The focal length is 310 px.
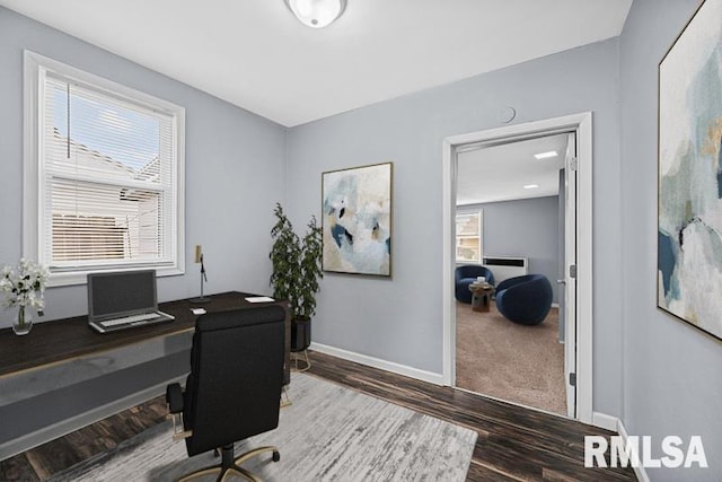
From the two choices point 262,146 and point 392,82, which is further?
point 262,146

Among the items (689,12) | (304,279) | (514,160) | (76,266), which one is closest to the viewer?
(689,12)

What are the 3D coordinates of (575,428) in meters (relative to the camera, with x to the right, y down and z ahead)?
(1.47, 1.28, 2.10)

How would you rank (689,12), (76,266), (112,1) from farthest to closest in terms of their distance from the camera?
(76,266) > (112,1) > (689,12)

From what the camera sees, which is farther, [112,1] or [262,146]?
[262,146]

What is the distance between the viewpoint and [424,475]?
5.51ft

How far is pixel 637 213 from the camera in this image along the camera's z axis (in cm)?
170

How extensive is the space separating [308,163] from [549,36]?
8.01 ft

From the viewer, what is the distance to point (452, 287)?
105 inches

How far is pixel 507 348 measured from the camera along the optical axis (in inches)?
152

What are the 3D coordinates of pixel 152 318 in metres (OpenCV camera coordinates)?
(-1.37, 0.51, 2.02)

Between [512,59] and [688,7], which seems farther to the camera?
[512,59]

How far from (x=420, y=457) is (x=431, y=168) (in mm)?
2159

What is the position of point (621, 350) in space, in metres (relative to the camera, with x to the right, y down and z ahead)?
(1.72, 0.72, 2.03)

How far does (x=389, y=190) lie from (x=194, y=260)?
1912mm

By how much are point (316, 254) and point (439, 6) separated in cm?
225

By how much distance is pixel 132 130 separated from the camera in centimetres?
242

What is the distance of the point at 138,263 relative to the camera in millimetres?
2461

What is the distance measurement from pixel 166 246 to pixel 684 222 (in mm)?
3237

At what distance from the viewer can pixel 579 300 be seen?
2.14 m

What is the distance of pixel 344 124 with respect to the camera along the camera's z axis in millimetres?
3268

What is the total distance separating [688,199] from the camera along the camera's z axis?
43.2 inches

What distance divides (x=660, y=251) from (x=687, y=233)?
1.01 ft
